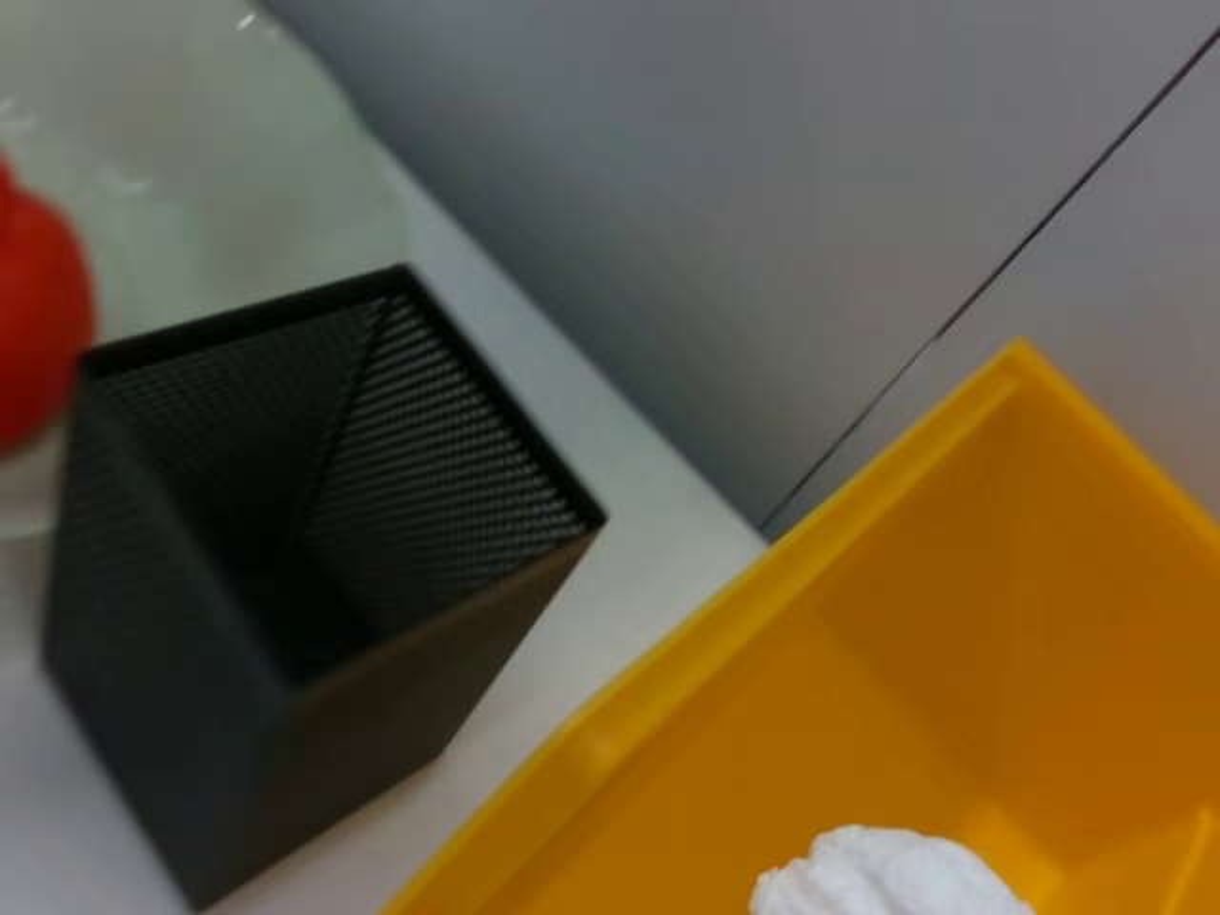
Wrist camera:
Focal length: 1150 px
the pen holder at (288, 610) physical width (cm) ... 12.4
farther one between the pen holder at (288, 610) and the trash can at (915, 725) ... trash can
